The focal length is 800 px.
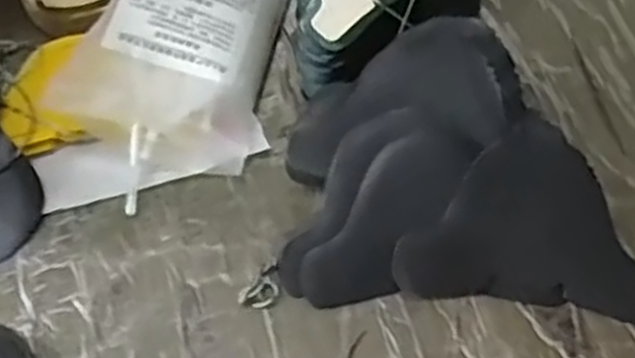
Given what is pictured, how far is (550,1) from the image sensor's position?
54.3cm

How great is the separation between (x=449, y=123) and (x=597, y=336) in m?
0.13

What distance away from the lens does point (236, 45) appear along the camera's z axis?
485 millimetres

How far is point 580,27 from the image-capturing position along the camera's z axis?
1.729 ft

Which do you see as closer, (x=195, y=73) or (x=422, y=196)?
(x=422, y=196)

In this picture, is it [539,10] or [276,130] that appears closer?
[276,130]

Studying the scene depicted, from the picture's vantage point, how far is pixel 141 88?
45.8 centimetres

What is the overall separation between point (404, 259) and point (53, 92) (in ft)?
0.69

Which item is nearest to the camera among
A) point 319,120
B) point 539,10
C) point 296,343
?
point 296,343

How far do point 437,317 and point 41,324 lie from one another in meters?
0.20

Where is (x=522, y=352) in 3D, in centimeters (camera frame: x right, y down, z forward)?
(10.2, 8.7, 39.6)

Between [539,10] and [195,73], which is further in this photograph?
[539,10]

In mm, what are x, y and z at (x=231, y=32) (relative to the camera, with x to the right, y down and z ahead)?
(-51, -88, 487)

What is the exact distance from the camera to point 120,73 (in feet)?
1.50

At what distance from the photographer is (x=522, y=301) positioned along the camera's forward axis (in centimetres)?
41.1

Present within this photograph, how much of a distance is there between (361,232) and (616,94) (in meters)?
0.20

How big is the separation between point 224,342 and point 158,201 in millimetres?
97

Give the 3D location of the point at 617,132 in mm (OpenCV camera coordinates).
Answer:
(181, -28, 477)

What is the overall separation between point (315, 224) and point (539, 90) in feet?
0.58

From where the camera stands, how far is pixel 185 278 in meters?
0.43

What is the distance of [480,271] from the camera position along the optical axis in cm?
41.4

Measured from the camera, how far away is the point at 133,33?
0.47m

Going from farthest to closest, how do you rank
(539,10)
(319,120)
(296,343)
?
(539,10) > (319,120) > (296,343)
